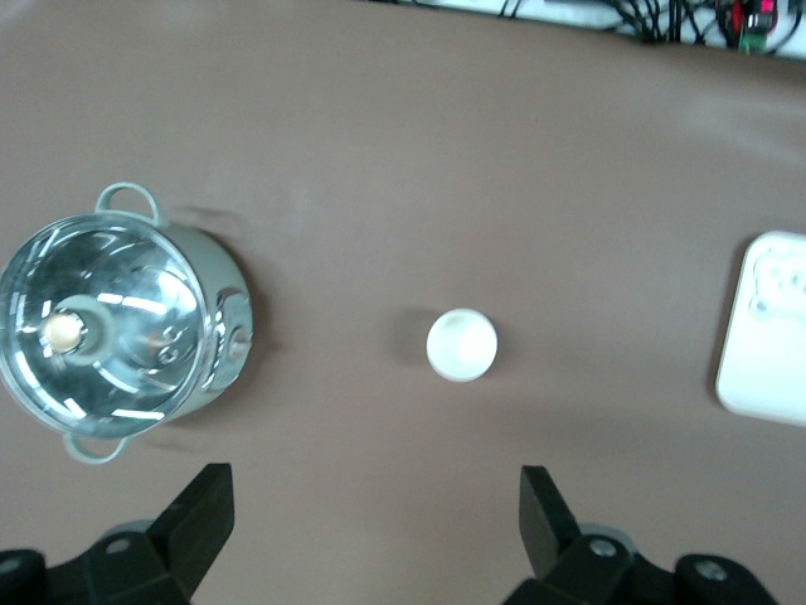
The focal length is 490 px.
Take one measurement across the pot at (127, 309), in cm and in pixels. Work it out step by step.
Actual span ≈ 24.2 cm
Edges: (55, 222), (178, 414)
Apparent span = √((178 − 55)² + (414 − 222)²) = 228 px
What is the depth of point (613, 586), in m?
0.092
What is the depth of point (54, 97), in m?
0.643
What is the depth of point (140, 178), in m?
0.642
